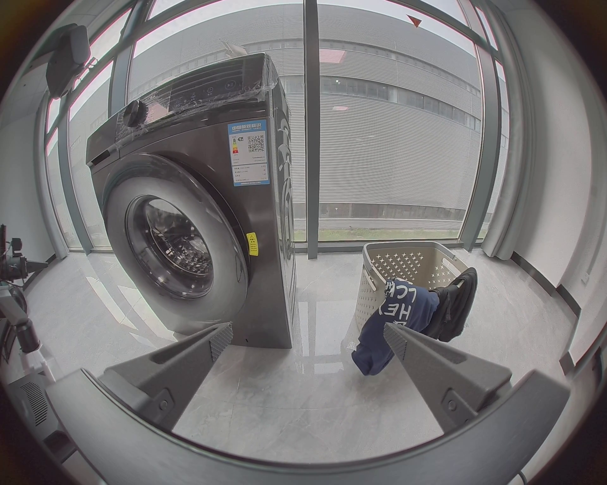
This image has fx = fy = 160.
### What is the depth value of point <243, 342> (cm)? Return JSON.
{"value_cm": 54.6}

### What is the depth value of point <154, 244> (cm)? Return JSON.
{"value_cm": 42.2}

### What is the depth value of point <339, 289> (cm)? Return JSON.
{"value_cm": 87.3}

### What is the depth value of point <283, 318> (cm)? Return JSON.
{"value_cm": 45.9}

